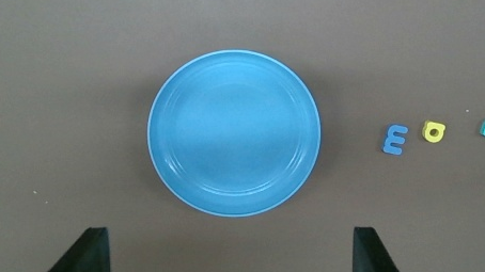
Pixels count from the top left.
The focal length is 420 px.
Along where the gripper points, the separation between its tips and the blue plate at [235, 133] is 32.7 cm.
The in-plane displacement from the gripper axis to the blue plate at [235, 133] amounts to 1.8 cm left and 3.0 cm down.
